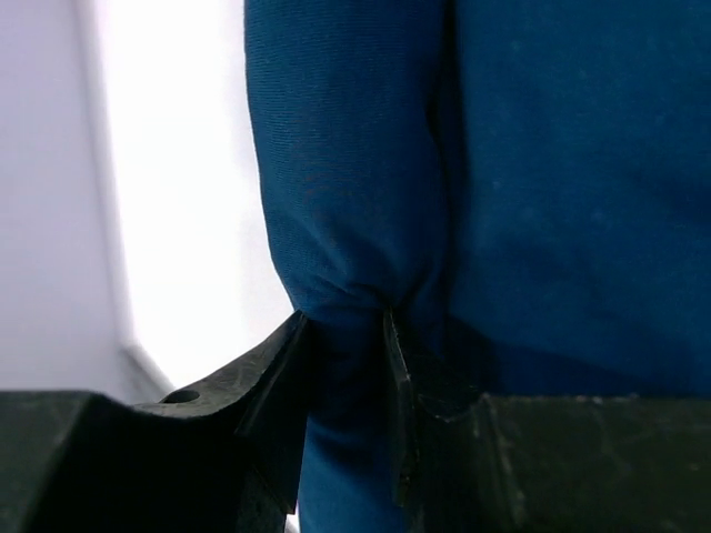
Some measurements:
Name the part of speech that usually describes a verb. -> An adverb
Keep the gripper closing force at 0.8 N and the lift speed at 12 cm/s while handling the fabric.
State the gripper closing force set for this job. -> 0.8 N
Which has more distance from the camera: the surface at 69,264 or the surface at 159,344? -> The surface at 69,264
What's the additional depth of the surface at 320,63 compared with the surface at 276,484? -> Approx. 2.2 cm
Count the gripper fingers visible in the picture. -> There are two gripper fingers.
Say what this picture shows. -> A dark two-fingered gripper is pinching a fold of blue fabric in front of a pale, blurry background.
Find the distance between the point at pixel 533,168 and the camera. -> Approx. 10.6 cm
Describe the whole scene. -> Blue fabric hangs down through the middle and right of the view, with one fold bunched between two dark gripper fingers at the bottom. The background on the left is out of focus, with a bright white area beside a pale greyish-lavender one.
